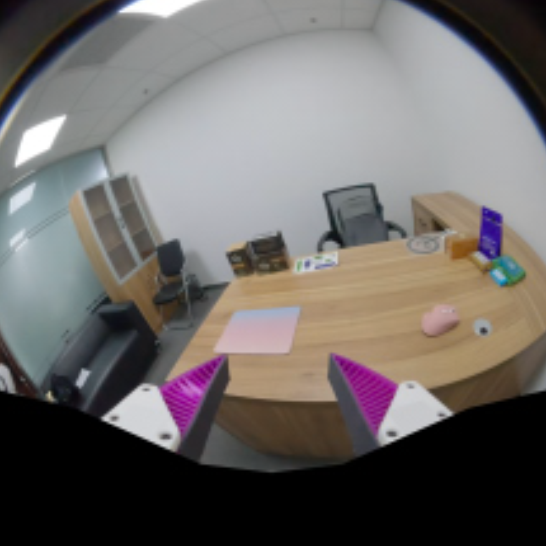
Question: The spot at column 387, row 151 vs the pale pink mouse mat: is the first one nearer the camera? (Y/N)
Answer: N

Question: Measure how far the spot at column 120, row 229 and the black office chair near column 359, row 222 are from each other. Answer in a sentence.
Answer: They're about 234 cm apart.

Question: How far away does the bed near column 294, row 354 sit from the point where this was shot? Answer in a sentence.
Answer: This image doesn't seem to have a bed in it.

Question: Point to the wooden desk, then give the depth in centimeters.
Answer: column 369, row 306, 63 cm

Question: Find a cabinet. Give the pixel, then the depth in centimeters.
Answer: column 115, row 237, 192 cm

